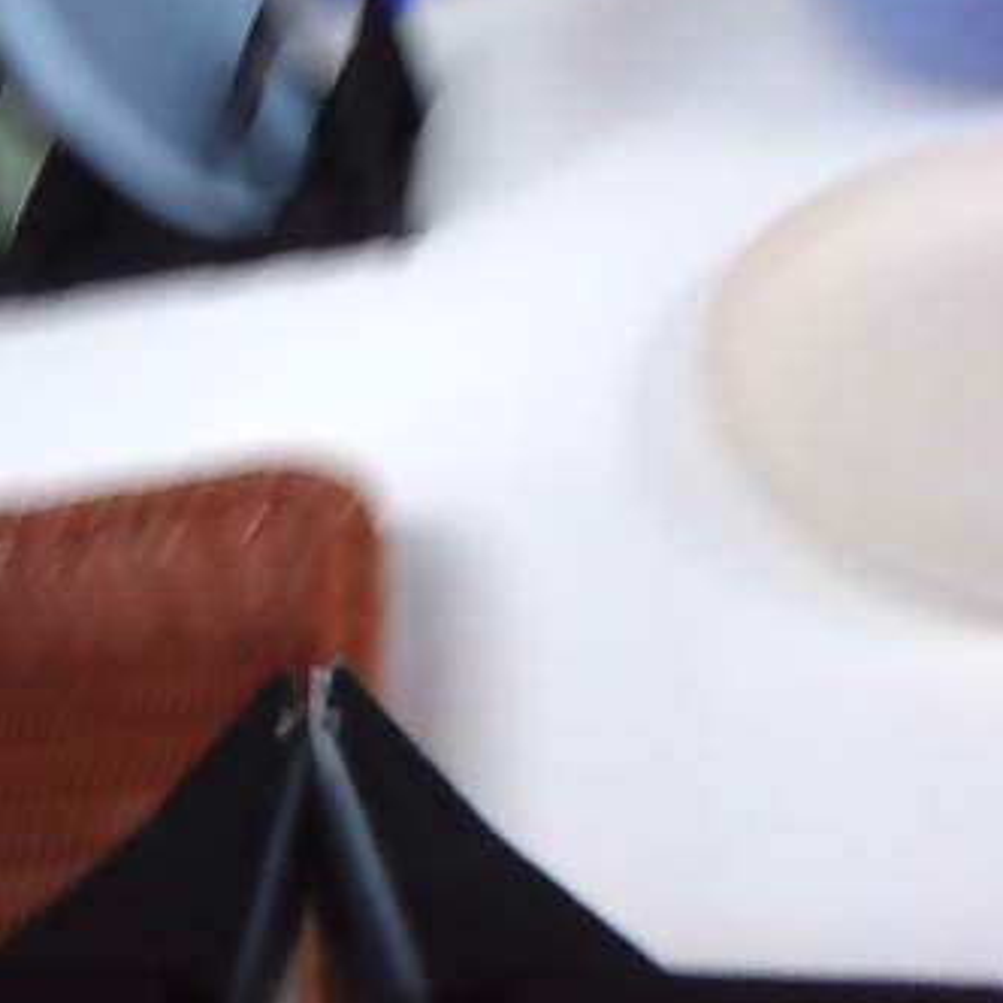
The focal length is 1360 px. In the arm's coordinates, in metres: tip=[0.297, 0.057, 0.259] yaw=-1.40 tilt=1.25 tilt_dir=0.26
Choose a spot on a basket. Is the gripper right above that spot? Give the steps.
Basket: at (49, 690)
Where the gripper would land: below the image
Offset right in the image ≈ -0.147 m
Offset up in the image ≈ 0.209 m
Image right, in the arm's axes = (cos(yaw), sin(yaw)) = (cos(-1.40), sin(-1.40)) = (0.170, -0.985)
Image up, in the arm's axes = (-sin(yaw), cos(yaw)) = (0.985, 0.170)
Move = offset right × image right + offset up × image up = -0.147 × (0.170, -0.985) + 0.209 × (0.985, 0.170) = (0.181, 0.180) m
New position = tip + move = (0.297, 0.057) + (0.181, 0.180) = (0.478, 0.237) m
Length of the move = √(0.181² + 0.180²) = 0.255 m
Lined up (within 0.02 m)? 0.255 ≥ 0.02, so no
